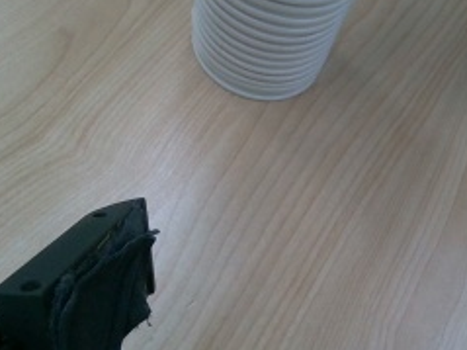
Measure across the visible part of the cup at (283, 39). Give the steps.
Real size ~ 7.1 cm
Edge pixels: (192, 39), (335, 39)
Size in the image = 335 - 192 = 143 px
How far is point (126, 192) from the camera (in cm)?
18.8
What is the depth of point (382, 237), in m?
0.210
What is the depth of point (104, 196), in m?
0.184
